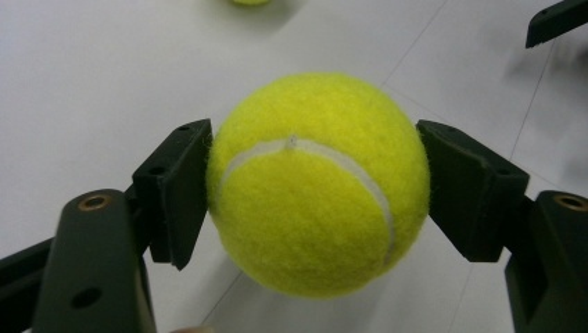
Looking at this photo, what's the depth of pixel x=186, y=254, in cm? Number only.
8.4

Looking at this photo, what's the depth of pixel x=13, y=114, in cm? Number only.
15.9

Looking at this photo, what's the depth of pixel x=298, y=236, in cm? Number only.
7.9

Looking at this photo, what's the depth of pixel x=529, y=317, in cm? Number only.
6.5

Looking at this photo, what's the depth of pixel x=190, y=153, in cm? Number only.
8.9

